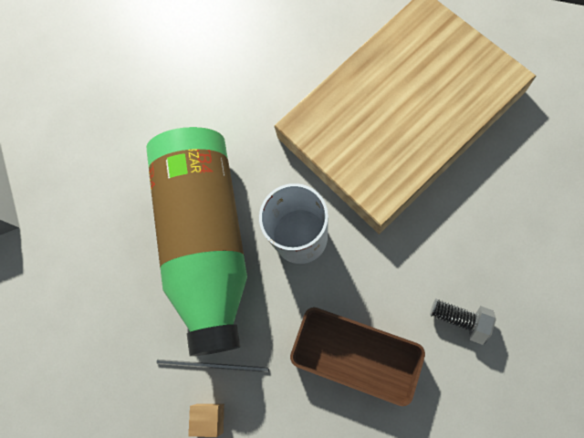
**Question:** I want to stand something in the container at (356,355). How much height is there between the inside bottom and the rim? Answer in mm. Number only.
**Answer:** 18

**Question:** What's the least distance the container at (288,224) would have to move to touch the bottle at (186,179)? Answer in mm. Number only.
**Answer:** 17

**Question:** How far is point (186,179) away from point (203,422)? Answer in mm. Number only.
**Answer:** 143

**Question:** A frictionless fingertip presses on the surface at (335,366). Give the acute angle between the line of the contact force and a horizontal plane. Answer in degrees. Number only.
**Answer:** 90

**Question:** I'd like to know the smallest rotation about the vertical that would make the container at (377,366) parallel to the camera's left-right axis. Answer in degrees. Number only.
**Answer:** 20

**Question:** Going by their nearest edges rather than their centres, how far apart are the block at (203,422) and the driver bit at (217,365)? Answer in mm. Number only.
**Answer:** 21

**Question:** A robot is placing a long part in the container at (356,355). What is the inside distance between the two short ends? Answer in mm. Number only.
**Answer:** 70

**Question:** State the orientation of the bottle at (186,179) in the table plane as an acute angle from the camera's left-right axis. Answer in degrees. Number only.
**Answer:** 79

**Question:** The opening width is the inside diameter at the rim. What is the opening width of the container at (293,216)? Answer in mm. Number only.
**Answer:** 36

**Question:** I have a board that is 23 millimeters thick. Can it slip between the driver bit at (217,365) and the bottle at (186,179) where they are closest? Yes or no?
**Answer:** no

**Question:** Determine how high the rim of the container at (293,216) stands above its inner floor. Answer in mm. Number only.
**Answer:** 45

